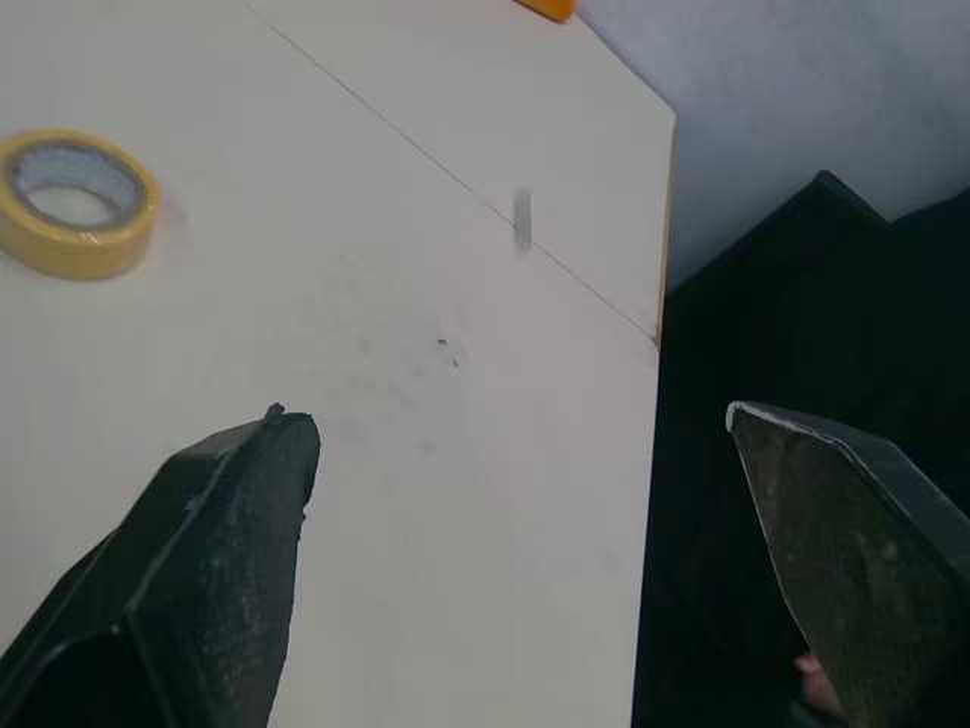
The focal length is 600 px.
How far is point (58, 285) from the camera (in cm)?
19.0
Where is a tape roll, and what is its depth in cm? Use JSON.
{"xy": [79, 200], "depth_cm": 20.7}
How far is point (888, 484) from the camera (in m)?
0.066
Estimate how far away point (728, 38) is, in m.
0.614
